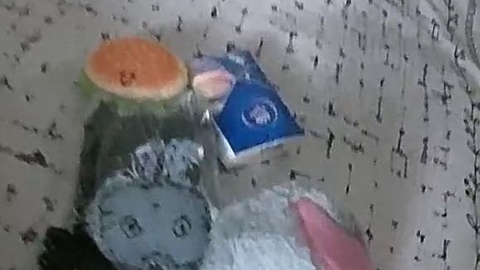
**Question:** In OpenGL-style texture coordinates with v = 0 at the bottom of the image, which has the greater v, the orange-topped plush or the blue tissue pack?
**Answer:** the orange-topped plush

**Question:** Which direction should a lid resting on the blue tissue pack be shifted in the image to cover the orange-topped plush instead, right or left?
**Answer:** left

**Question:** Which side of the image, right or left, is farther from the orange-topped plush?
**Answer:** right

